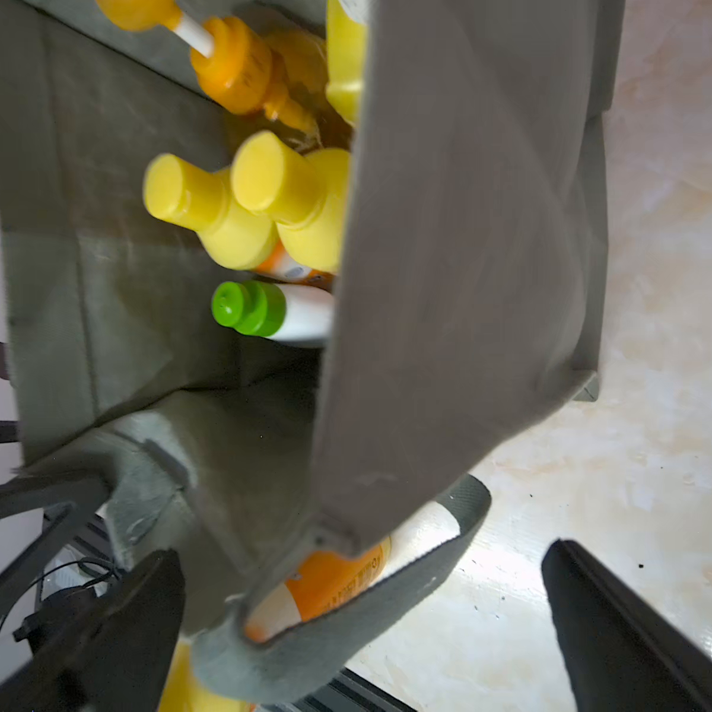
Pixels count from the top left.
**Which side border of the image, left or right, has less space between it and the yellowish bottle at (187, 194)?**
Left.

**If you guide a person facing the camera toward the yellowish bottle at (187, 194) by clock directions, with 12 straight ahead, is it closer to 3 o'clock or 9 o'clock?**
3 o'clock.

